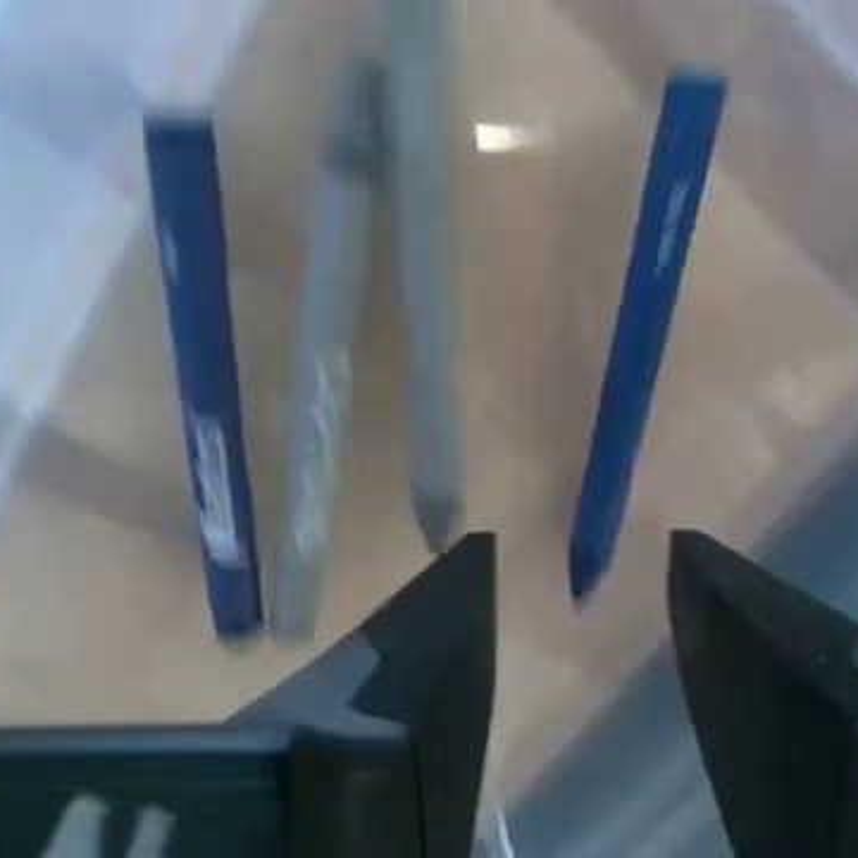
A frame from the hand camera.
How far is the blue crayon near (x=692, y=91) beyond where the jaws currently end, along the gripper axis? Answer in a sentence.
The approach-axis offset between the TCP and the blue crayon near (x=692, y=91) is 1.2 centimeters.
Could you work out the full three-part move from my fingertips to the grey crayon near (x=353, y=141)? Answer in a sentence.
Expressed in the hand's own frame, the displacement to the grey crayon near (x=353, y=141) is 3.2 centimeters to the left, 5.6 centimeters up and 1.2 centimeters forward.
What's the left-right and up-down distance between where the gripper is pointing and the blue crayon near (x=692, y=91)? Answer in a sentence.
For the TCP to aim directly at the blue crayon near (x=692, y=91), the required in-plane correction is 1.2 centimeters to the right and 6.2 centimeters up.
